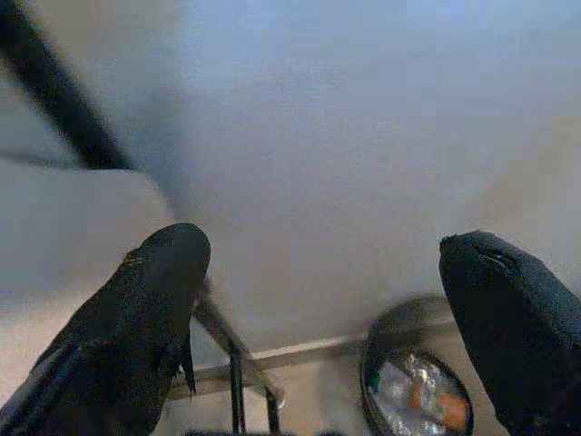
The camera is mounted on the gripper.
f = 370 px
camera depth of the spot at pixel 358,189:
36.6 centimetres
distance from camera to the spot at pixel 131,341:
6.4 centimetres
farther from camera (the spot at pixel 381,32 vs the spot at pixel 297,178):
The spot at pixel 297,178
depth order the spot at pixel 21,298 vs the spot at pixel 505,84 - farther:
The spot at pixel 505,84
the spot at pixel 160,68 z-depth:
22.3 centimetres
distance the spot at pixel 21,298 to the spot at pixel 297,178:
21.9 centimetres
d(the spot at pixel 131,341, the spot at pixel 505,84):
32.0 centimetres
